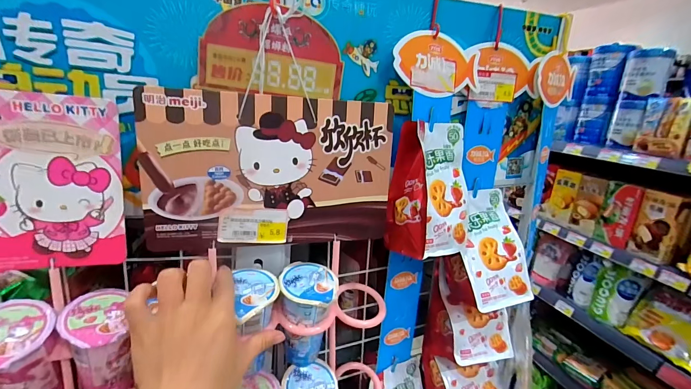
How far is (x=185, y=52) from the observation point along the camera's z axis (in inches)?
12.36

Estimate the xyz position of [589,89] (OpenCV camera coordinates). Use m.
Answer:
(0.946, -0.408, 1.294)

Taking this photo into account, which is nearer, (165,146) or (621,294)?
(165,146)

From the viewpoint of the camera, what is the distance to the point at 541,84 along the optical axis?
440mm

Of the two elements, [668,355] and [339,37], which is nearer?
[339,37]

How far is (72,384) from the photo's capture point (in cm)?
33.5

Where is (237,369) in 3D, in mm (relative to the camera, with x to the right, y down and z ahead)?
(-94, 152, 290)

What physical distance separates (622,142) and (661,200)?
23.0cm

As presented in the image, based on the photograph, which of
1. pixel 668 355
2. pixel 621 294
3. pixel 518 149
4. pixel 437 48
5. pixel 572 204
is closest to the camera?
pixel 437 48

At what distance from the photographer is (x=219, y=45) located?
314 mm

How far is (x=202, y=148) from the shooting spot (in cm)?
31.6

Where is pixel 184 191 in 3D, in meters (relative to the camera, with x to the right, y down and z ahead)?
(-0.156, -0.003, 0.322)

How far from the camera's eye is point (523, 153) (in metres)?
0.50

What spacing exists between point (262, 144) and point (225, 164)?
0.04 meters

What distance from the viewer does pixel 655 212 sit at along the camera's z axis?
109.0 cm

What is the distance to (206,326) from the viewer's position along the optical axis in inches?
10.90

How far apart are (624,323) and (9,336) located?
1.62m

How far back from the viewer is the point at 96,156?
0.999 feet

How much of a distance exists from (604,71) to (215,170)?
1.48m

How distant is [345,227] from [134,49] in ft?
0.88

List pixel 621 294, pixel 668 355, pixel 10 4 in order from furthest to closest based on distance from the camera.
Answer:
pixel 621 294, pixel 668 355, pixel 10 4

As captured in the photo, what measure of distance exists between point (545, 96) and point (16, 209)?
59.5cm

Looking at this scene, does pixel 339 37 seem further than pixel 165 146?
Yes
